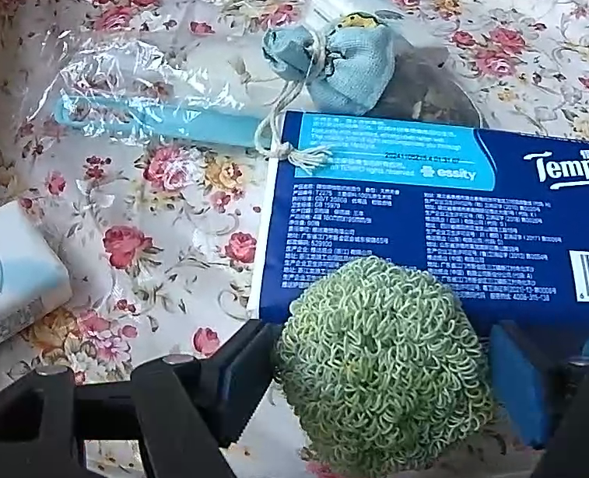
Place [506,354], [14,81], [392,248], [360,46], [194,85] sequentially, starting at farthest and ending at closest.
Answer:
[14,81]
[194,85]
[360,46]
[392,248]
[506,354]

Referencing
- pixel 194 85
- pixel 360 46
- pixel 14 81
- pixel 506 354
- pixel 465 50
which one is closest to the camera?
pixel 506 354

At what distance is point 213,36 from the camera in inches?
13.24

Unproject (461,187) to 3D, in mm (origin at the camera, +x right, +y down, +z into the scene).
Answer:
(60, -18, 204)

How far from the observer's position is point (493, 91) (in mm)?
317

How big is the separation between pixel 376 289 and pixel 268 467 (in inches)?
4.20

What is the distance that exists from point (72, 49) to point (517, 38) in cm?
28.9

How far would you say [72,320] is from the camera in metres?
0.236

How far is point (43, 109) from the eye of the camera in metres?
0.300

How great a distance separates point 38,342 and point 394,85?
185mm

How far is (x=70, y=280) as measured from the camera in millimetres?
247

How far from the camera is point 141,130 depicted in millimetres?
280

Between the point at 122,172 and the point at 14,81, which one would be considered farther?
the point at 14,81

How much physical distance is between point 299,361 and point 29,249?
151 mm

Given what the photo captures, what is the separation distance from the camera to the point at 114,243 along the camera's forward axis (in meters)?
0.254

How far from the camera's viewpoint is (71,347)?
230mm

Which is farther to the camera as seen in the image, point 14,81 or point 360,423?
point 14,81

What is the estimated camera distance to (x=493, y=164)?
21.0cm

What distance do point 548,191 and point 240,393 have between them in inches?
5.83

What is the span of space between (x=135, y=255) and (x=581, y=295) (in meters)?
0.182

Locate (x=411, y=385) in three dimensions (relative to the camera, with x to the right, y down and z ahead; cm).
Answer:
(2.5, 3.2, 12.1)

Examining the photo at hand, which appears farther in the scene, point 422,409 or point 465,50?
point 465,50

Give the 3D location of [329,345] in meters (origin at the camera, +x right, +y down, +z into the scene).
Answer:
(0.007, 0.023, 0.124)
